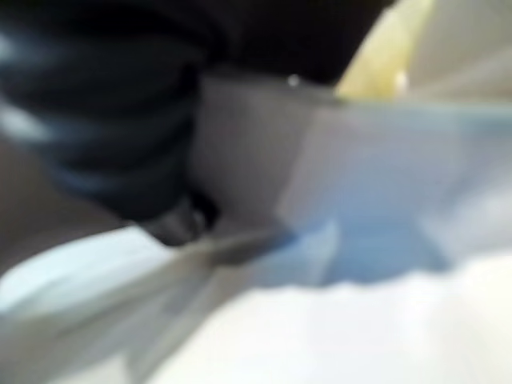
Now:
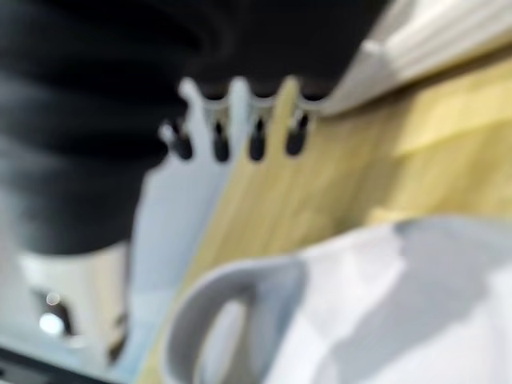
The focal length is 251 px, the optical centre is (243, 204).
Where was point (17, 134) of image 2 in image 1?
moved
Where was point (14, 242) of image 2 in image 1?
moved
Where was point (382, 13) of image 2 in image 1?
moved
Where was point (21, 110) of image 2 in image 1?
moved
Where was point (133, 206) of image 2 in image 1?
on the gripper
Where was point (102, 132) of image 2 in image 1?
on the gripper
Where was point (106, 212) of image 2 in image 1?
on the gripper
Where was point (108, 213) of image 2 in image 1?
on the gripper
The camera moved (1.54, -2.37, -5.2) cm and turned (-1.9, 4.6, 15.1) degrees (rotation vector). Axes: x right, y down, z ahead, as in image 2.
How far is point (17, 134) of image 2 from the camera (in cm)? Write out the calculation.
Same point in image 1: it moved, so can't triangulate
Estimated depth ≈ 5.2 cm
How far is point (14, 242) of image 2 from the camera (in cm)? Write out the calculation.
Same point in image 1: it moved, so can't triangulate
Estimated depth ≈ 6.9 cm
